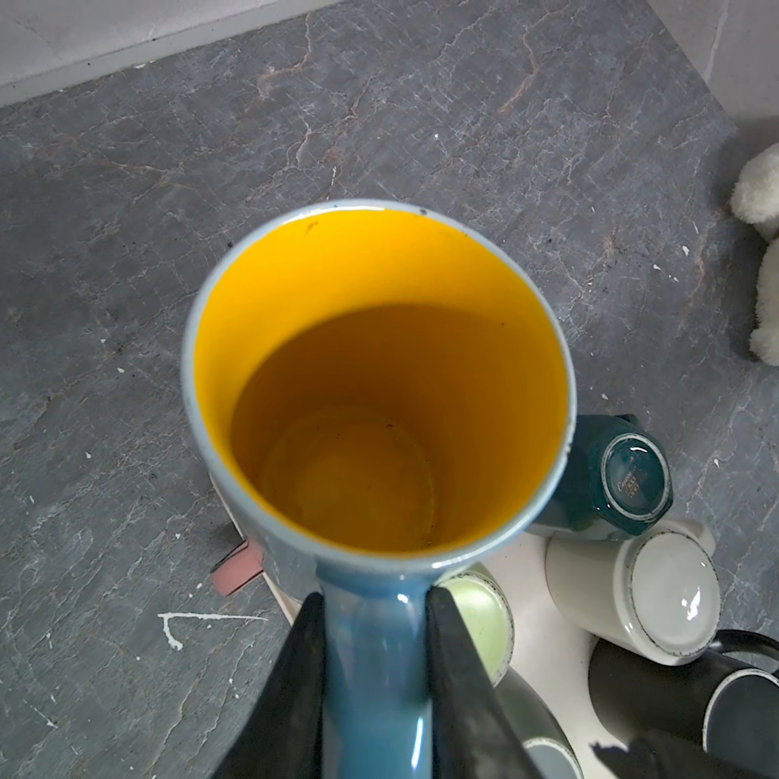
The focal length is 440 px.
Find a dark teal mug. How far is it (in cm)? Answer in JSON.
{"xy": [615, 493], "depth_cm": 25.0}
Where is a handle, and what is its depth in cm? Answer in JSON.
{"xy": [377, 699], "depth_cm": 6.7}
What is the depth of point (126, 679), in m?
0.274
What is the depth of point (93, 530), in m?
0.288
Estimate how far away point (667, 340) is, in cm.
42.9
